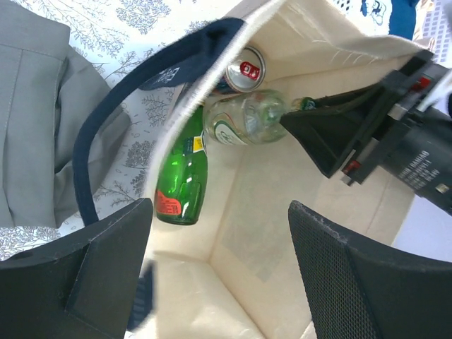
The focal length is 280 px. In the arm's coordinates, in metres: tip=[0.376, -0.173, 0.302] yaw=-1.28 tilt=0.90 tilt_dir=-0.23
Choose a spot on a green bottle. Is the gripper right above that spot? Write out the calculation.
Green bottle: pixel (182, 180)
Where the gripper would land: (114, 161)
Error right in the picture ≈ 0.074 m
Error up in the picture ≈ -0.023 m
Picture right, in the arm's axes = (cos(yaw), sin(yaw)) = (cos(-1.28), sin(-1.28)) = (0.287, -0.958)
Picture up, in the arm's axes = (-sin(yaw), cos(yaw)) = (0.958, 0.287)
Move = error right × picture right + error up × picture up = 0.074 × (0.287, -0.958) + (-0.023) × (0.958, 0.287) = (-0.001, -0.077) m
Target = tip + move = (0.376, -0.173) + (-0.001, -0.077) = (0.375, -0.250) m
Length of the move = √((-0.001)² + (-0.077)²) = 0.077 m
Lined up (within 0.02 m)? 0.077 ≥ 0.02, so no
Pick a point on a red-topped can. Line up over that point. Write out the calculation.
Red-topped can: pixel (244, 69)
Where the gripper would land: (114, 161)
Error right in the picture ≈ 0.117 m
Error up in the picture ≈ 0.111 m
Picture right, in the arm's axes = (cos(yaw), sin(yaw)) = (cos(-1.28), sin(-1.28)) = (0.287, -0.958)
Picture up, in the arm's axes = (-sin(yaw), cos(yaw)) = (0.958, 0.287)
Move = error right × picture right + error up × picture up = 0.117 × (0.287, -0.958) + 0.111 × (0.958, 0.287) = (0.140, -0.080) m
Target = tip + move = (0.376, -0.173) + (0.140, -0.080) = (0.516, -0.253) m
Length of the move = √(0.140² + (-0.080)²) = 0.161 m
Lined up before moving (within 0.02 m)? 0.161 ≥ 0.02, so no
